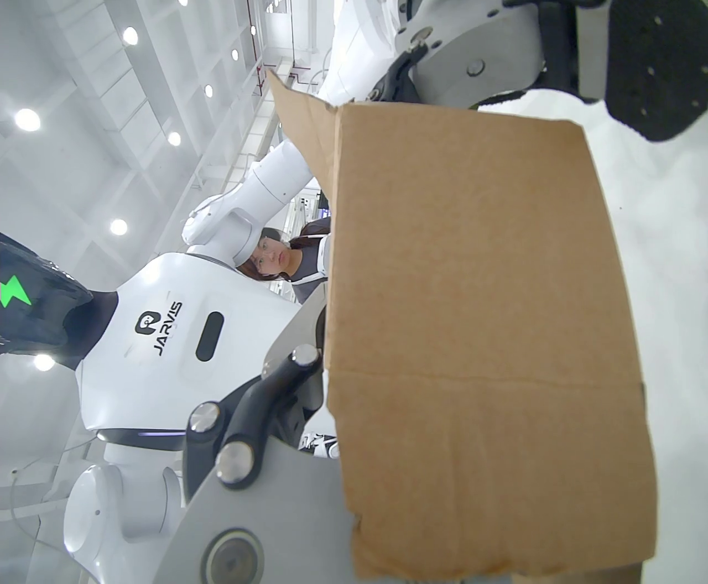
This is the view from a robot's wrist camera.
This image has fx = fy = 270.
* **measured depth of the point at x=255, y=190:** 49.0cm.
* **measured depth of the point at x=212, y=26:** 490.9cm.
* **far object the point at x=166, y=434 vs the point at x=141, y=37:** The point at x=141, y=37.
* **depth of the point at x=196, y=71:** 488.6cm.
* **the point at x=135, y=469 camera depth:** 32.6cm.
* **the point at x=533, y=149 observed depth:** 7.2cm.
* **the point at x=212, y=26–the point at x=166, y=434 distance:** 736.1cm.
